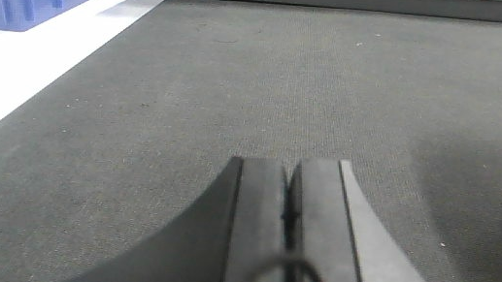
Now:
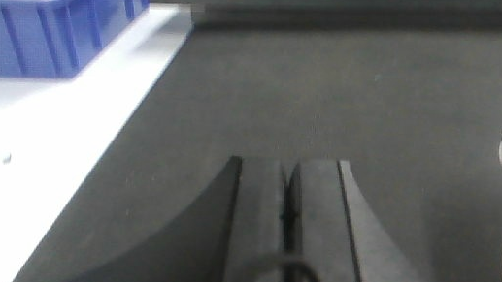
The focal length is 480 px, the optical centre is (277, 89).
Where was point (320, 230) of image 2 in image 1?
on the gripper
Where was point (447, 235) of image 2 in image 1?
[439, 168]
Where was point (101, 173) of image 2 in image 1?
[42, 98]
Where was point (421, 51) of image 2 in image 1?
[405, 29]
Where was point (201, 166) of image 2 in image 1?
[161, 97]
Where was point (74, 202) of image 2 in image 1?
[4, 118]
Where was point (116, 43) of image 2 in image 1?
[79, 4]
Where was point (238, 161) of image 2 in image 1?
on the gripper
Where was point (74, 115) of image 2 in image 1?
[20, 55]
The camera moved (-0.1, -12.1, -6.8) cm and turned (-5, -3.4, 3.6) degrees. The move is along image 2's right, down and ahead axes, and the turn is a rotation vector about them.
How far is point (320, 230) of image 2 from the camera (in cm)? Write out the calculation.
Match in image 1: it moves with the camera, so can't triangulate
Estimated depth ≈ 8.6 cm
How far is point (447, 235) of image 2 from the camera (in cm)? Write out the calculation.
Match in image 1: (439, 168)
Lens distortion: small
With the camera's turn undone = (439, 168) rotated by (5, 3.4, -3.6) degrees = (473, 115)
Disparity in y = 115 − 235 = -120 px
Pixels from centre = 115 − 89 = 26 px
Depth = (focal length × move down − pixels from centre × move ahead) / disparity = (480 × (-12.1) − 26 × (-6.8)) / (-120) = (-5808 − (-176.8)) / (-120) = -5631.2 / (-120) = 46.9 cm
